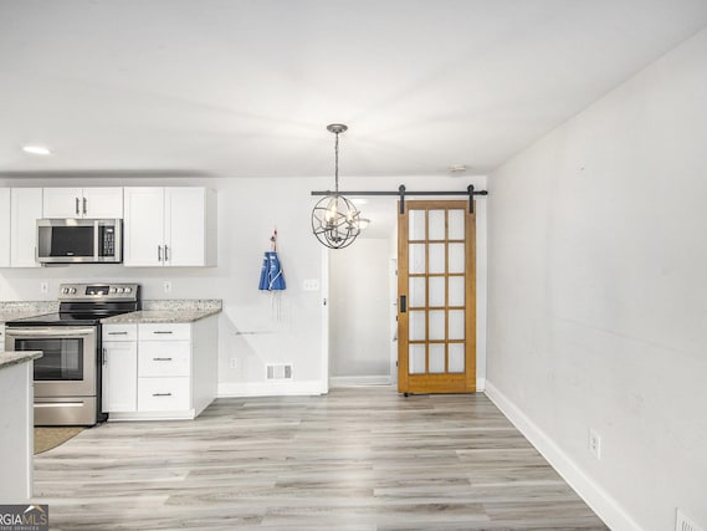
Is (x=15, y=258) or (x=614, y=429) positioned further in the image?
(x=15, y=258)

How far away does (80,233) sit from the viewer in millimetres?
3928

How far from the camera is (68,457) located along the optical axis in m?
2.99

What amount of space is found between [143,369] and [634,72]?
4113mm

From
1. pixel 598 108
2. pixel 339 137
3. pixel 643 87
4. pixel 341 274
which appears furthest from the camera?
pixel 341 274

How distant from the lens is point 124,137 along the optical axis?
298 centimetres

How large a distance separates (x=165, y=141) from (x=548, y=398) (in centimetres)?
345

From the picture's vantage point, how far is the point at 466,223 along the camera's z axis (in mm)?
4265

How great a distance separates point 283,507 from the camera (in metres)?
2.32

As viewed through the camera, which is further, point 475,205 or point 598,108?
point 475,205

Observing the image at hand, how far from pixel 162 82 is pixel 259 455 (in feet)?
8.27

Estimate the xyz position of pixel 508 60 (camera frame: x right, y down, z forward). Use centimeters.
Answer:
(72, -95, 181)

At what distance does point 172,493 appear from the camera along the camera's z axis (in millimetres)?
2493

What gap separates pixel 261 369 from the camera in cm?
427

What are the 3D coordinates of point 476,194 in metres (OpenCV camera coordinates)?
(1.33, -0.76, 4.22)

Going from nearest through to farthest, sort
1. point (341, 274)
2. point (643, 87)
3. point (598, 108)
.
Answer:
point (643, 87) < point (598, 108) < point (341, 274)

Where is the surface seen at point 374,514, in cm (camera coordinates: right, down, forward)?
(12, 141, 224)

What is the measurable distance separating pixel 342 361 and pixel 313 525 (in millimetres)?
4439

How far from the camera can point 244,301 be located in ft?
14.1

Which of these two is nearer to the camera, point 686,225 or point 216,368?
point 686,225

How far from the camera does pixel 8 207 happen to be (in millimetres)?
3957

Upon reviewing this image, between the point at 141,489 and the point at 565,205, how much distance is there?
10.8 feet

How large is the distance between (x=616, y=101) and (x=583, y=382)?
1623mm
